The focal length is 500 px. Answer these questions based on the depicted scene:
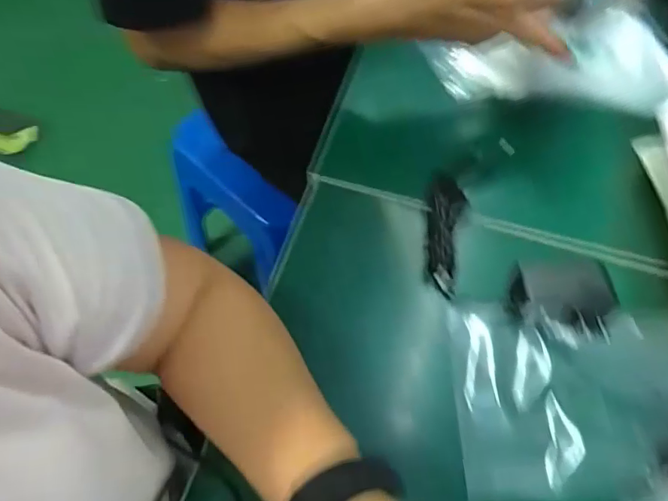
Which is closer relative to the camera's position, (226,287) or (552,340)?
(226,287)

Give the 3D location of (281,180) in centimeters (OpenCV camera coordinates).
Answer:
(-7.0, -9.5, 67.3)

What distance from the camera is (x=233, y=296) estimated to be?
12.76 inches

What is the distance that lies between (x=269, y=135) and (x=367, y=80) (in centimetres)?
17.9

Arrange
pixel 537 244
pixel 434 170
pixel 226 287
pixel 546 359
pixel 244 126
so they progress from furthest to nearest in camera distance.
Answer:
pixel 244 126
pixel 434 170
pixel 537 244
pixel 546 359
pixel 226 287

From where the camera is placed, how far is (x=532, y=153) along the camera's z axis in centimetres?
48.1

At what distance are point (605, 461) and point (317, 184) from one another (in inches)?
11.88

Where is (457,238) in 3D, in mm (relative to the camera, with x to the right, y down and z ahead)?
(99, -10, 402)

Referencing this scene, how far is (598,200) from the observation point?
496mm

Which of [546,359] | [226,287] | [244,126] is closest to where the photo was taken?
[226,287]

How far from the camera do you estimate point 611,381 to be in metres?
0.364

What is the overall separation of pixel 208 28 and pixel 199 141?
1.240 feet

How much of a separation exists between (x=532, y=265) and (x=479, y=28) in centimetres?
19.2

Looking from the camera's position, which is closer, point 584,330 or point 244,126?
point 584,330

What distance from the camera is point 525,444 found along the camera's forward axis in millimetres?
348

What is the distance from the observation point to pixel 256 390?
29.8 cm

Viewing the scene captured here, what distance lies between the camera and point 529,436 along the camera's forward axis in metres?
0.351

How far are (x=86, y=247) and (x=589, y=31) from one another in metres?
0.529

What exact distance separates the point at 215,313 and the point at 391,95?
0.301 metres

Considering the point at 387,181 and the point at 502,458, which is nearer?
the point at 502,458

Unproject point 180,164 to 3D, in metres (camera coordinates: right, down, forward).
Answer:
(-0.258, -0.146, 0.844)

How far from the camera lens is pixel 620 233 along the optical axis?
501 mm

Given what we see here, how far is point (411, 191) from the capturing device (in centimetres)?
46.1
